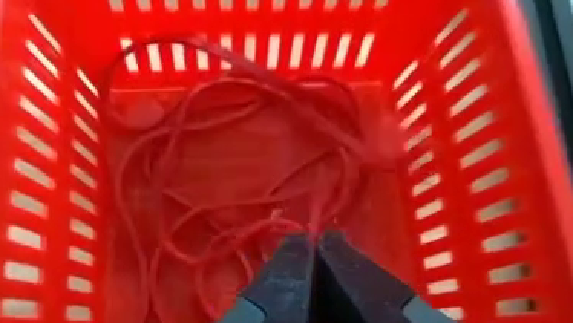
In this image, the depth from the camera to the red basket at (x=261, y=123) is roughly 0.154 m.
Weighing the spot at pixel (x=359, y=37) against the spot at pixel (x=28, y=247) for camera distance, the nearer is the spot at pixel (x=28, y=247).
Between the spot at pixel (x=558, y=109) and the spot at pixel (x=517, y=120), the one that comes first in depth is the spot at pixel (x=517, y=120).
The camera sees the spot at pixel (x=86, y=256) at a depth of 0.128 m.
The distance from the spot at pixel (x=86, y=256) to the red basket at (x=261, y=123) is 0.063 m.
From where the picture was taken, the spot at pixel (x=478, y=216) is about 0.121 m away.
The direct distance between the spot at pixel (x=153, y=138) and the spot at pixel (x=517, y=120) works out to 0.097 m.
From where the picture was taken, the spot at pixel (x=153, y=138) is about 0.147 m away.
